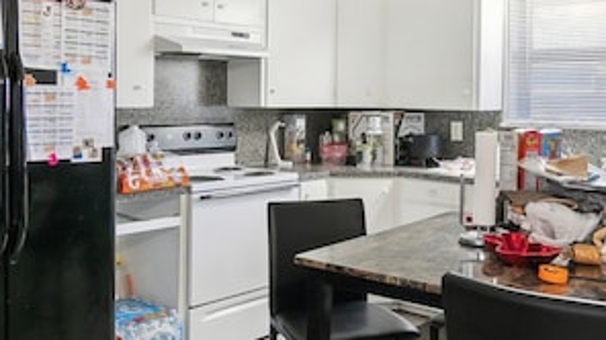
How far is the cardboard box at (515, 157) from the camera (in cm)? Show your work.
Endpoints: (519, 128), (519, 189)
Real size: about 18.4 cm
Size in pixels = 189 - 128 = 61 px
Focal length: about 710 px
Distance = focal length * real size / size in pixels = 710 * 18.4 / 61 = 214.2 cm
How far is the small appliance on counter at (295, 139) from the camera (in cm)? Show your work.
Endpoints: (294, 114), (298, 164)
Real size: about 33.9 cm
Size in pixels = sqrt((298 - 294)^2 + (164 - 114)^2) = 50 px
Distance = focal length * real size / size in pixels = 710 * 33.9 / 50 = 481.4 cm
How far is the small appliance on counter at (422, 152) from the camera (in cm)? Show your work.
Endpoints: (396, 149), (442, 149)
Real size: about 30.5 cm
Size in pixels = 442 - 396 = 46 px
Distance = focal length * real size / size in pixels = 710 * 30.5 / 46 = 470.8 cm
